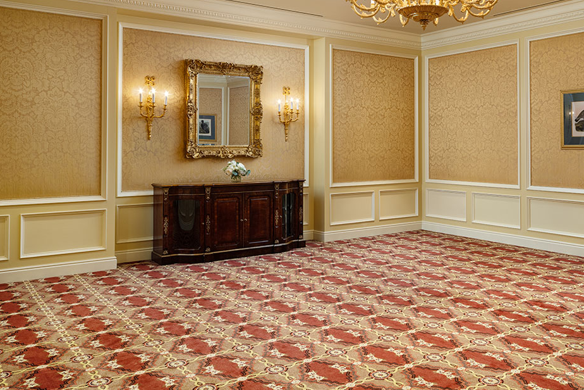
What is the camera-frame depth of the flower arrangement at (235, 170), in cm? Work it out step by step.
Opposite edges: (229, 161), (245, 176)
True size across the line of sight ≈ 30.0 cm
Apparent size = sqrt((245 - 229)^2 + (176 - 161)^2) = 22 px
Focal length ≈ 550 px
Depth = focal length * true size / apparent size = 550 * 30.0 / 22 = 750.0 cm
